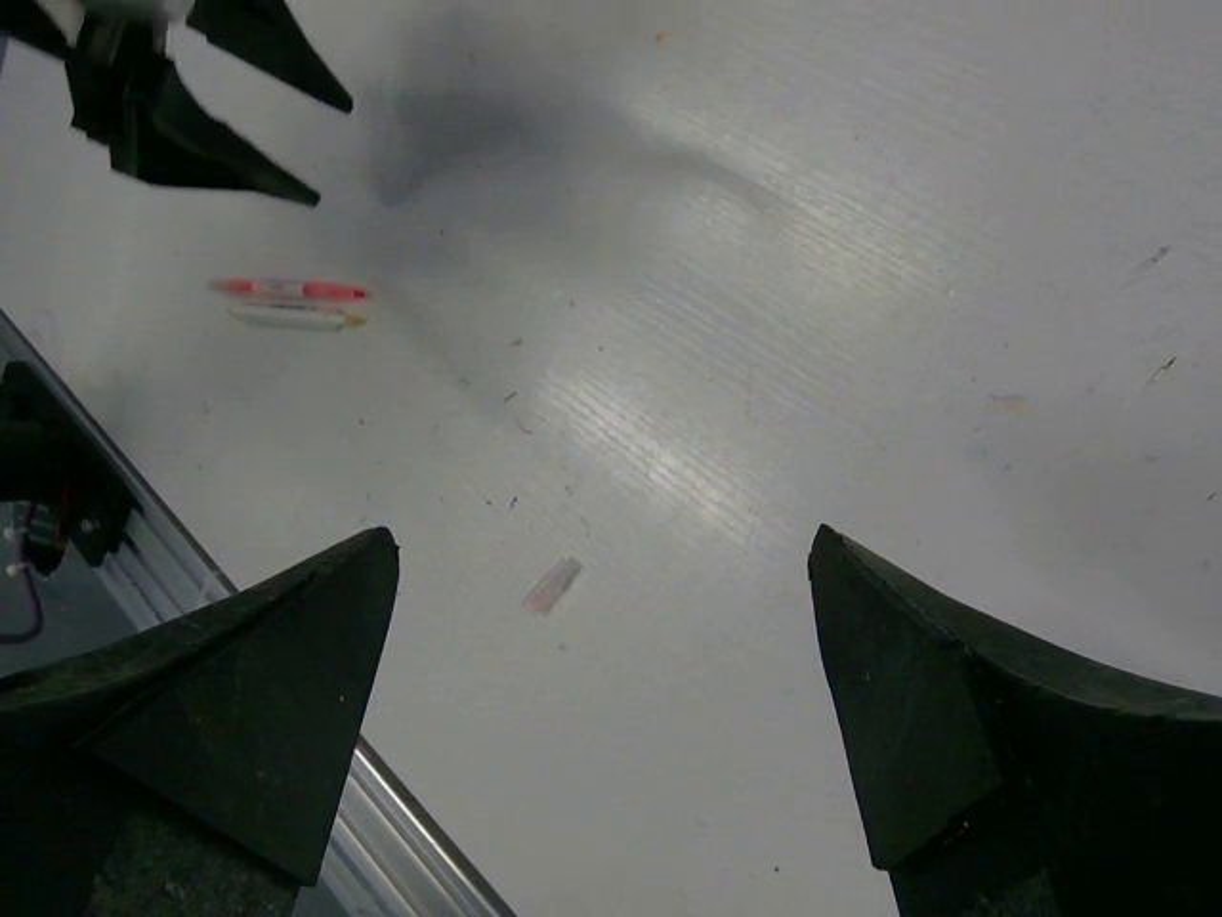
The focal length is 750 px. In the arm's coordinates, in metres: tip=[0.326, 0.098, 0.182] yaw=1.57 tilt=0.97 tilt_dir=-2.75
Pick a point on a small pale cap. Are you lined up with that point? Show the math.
Small pale cap: pixel (550, 587)
Where the gripper would land if lowered straight down: (829, 500)
Offset right in the image ~ -0.135 m
Offset up in the image ~ -0.046 m
Image right, in the arm's axes = (cos(yaw), sin(yaw)) = (cos(1.57), sin(1.57)) = (0.001, 1.000)
Image up, in the arm's axes = (-sin(yaw), cos(yaw)) = (-1.000, 0.001)
Move = offset right * image right + offset up * image up = -0.135 * (0.001, 1.000) + (-0.046) * (-1.000, 0.001) = (0.046, -0.135) m
Target = tip + move = (0.326, 0.098) + (0.046, -0.135) = (0.372, -0.037) m
Distance to move = sqrt(0.046**2 + (-0.135)**2) = 0.143 m
Lined up (within 0.02 m)? 0.143 >= 0.02, so no
